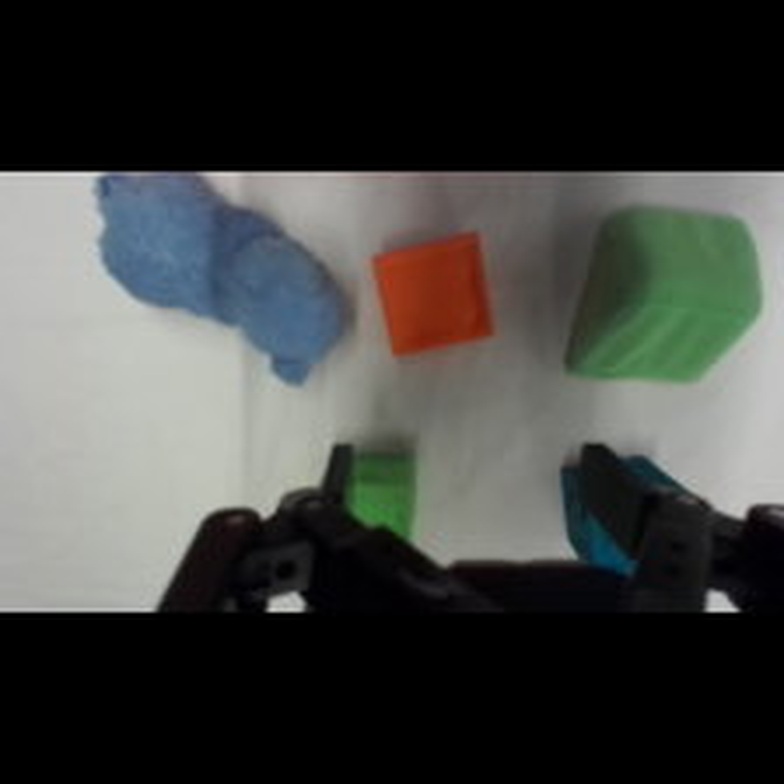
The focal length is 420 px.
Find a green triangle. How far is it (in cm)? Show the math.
Location: (663, 295)
Endpoints: (657, 379), (677, 212)
Apparent size = sqrt((677 - 657)^2 + (379 - 212)^2) = 168 px
True size: about 9.3 cm
Depth = focal length * true size / apparent size = 420 * 9.3 / 168 = 23.3 cm
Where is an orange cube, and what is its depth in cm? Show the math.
Location: (432, 295)
Endpoints: (423, 242), (445, 345)
Apparent size = sqrt((445 - 423)^2 + (345 - 242)^2) = 105 px
True size: about 5.5 cm
Depth = focal length * true size / apparent size = 420 * 5.5 / 105 = 22.0 cm
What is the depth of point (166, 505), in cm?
32.0
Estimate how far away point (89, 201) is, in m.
0.275
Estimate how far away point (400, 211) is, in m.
0.263
